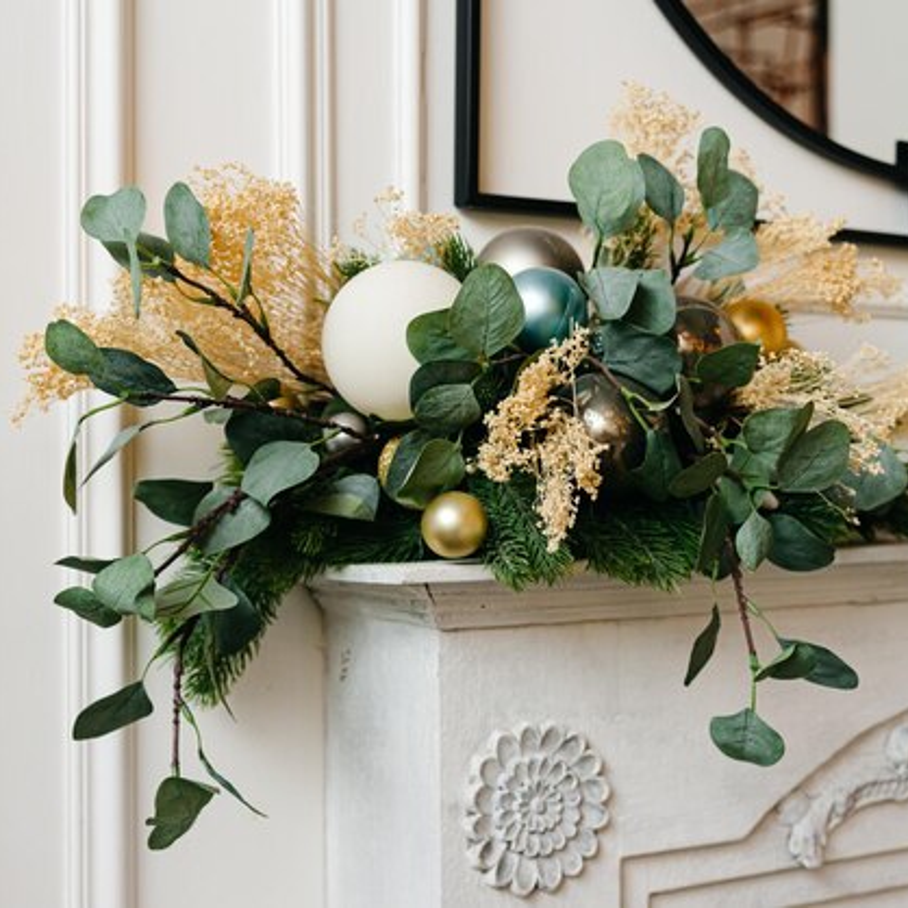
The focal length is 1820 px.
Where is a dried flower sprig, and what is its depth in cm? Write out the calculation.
Location: (546, 437)
Edge pixels: (544, 350), (548, 550)
Size in the image = sqrt((548 - 544)**2 + (550 - 350)**2) = 200 px
Actual size ~ 12.7 cm
Depth = focal length * actual size / size in the image = 1820 * 12.7 / 200 = 115.6 cm
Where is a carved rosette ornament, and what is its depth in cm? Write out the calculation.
Location: (535, 809)
Edge pixels: (513, 893), (555, 724)
Size in the image = sqrt((555 - 513)**2 + (893 - 724)**2) = 174 px
Actual size ~ 12.1 cm
Depth = focal length * actual size / size in the image = 1820 * 12.1 / 174 = 126.6 cm
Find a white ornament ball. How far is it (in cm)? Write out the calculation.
Location: (381, 333)
Edge pixels: (352, 405), (409, 261)
Size in the image = sqrt((409 - 352)**2 + (405 - 261)**2) = 155 px
Actual size ~ 10.3 cm
Depth = focal length * actual size / size in the image = 1820 * 10.3 / 155 = 120.9 cm
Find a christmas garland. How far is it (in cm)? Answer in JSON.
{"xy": [487, 424], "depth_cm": 115.9}
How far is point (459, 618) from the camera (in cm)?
123.8
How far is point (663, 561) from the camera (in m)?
1.200
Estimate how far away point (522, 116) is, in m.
1.485
